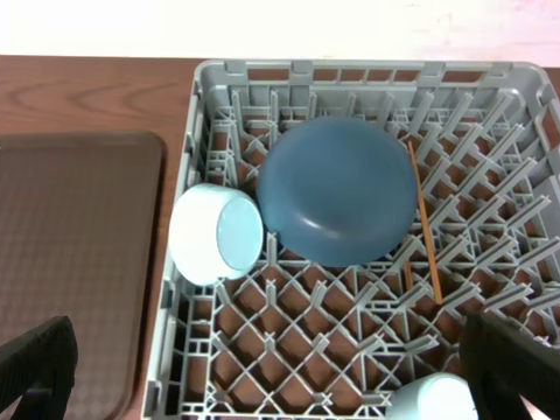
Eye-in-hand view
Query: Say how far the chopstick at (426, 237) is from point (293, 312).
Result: about 0.196 m
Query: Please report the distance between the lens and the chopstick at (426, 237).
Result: about 0.492 m
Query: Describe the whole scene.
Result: A grey plastic dish rack sits on a brown wooden surface and holds an upturned dark blue bowl, white and pale blue cup-like items and a thin brown stick. To its left is a flat dark brown tray or mat, and two dark gripper fingers show at the lower edges of the photo.
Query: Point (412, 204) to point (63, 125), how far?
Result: about 0.546 m
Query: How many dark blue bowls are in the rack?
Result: There is one dark blue bowl in the rack.
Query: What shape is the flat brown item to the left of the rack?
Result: Rectangular with rounded corners
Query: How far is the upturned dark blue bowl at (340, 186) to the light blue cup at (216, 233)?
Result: about 0.149 m
